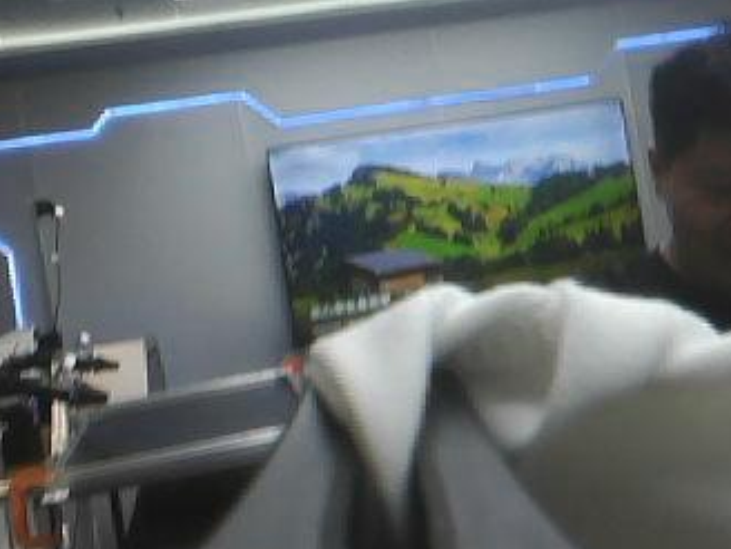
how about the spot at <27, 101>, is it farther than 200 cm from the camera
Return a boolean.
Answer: true
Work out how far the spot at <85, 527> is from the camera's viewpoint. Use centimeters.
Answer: Somewhere near 328.2 cm.
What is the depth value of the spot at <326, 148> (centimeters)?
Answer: Roughly 519.2 cm.
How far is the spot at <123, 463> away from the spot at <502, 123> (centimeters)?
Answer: My estimate is 299.5 cm.
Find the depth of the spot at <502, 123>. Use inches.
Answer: Looks like 202.6 in.
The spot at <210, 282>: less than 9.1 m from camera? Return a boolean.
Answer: true
